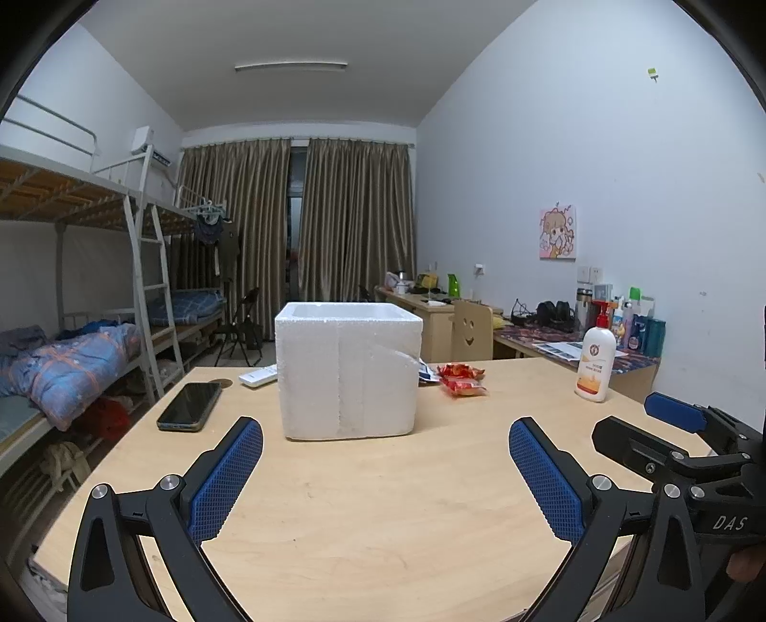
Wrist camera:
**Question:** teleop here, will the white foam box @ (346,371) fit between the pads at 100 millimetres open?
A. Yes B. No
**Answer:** B.

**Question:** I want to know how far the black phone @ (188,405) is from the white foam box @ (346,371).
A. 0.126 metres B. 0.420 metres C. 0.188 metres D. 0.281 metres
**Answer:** D.

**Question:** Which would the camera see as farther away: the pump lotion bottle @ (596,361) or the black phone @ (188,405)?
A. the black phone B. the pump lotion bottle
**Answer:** B.

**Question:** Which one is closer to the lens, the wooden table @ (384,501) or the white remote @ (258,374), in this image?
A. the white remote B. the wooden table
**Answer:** B.

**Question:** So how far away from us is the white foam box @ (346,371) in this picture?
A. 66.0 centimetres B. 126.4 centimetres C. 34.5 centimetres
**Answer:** C.

